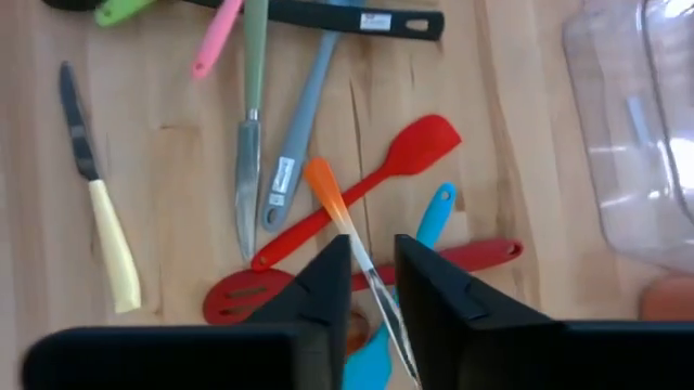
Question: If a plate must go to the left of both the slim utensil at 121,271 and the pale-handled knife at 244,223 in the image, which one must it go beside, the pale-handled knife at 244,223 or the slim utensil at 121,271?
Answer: the slim utensil

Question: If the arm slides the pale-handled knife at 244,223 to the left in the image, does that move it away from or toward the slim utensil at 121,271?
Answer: toward

